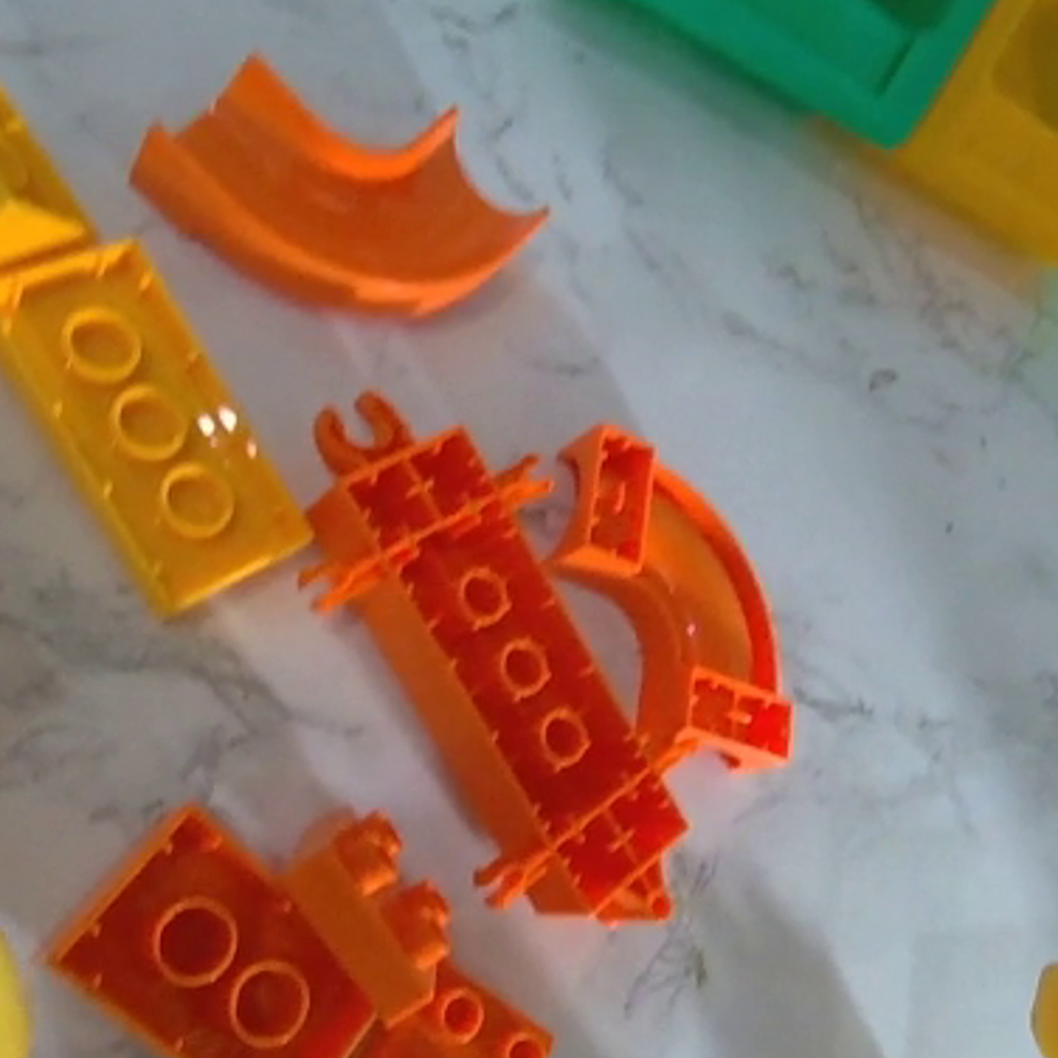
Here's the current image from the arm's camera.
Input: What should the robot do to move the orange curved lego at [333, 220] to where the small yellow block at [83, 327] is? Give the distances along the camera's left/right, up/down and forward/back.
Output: 39 mm to the left / 30 mm down / 29 mm back
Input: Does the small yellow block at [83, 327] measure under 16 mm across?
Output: No
